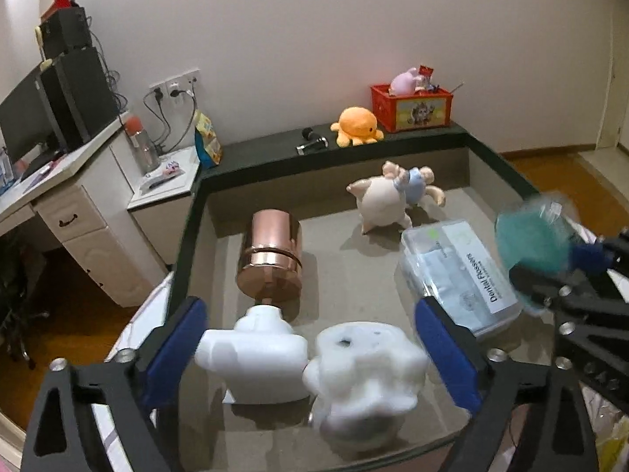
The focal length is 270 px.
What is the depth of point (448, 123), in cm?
105.0
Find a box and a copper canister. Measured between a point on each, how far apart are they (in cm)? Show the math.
Box: at (183, 249), depth ≈ 17.2 cm
Copper canister: at (271, 257), depth ≈ 16.9 cm
Difference across the image ≈ 6.3 cm
Depth difference = 17.2 - 16.9 = 0.3 cm
Distance = √(difference across the image² + depth difference²) = √(6.3² + 0.3²) = 6.3 cm
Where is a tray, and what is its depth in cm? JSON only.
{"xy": [350, 254], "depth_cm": 21.5}
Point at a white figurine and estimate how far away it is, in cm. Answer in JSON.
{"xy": [365, 381], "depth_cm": 8.5}
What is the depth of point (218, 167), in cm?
102.9
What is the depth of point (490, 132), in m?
1.354
